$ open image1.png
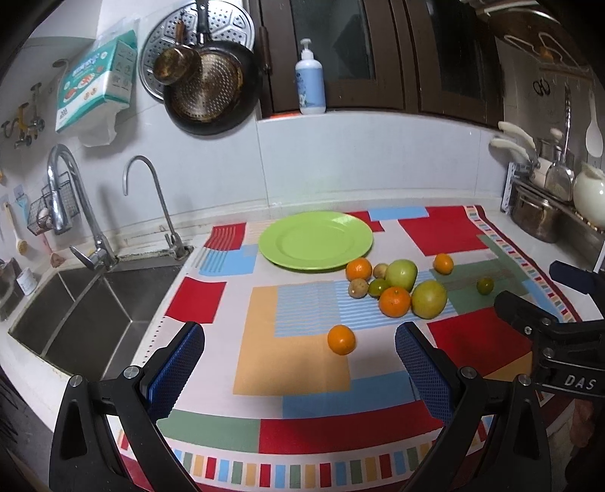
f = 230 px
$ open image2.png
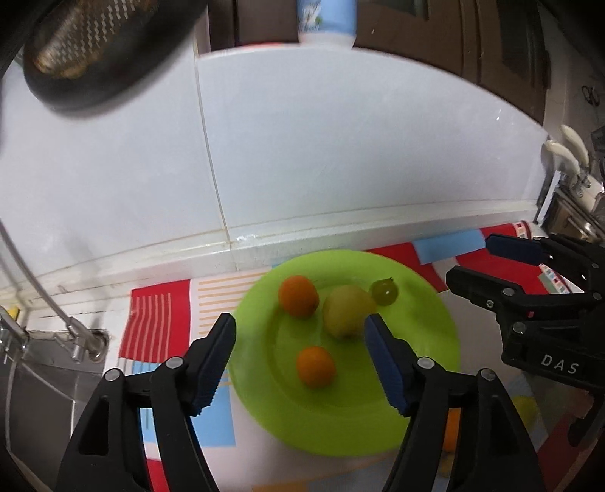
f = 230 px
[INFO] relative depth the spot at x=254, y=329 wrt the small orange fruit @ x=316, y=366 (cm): 4.2
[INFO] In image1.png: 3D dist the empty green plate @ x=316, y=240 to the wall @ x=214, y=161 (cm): 29.8
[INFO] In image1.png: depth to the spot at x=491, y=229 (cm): 43.2
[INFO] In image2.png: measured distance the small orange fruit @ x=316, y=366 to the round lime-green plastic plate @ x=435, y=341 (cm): 12.0
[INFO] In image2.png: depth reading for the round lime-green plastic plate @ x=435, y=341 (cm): 18.6
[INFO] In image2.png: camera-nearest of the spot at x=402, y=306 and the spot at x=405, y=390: spot at x=405, y=390
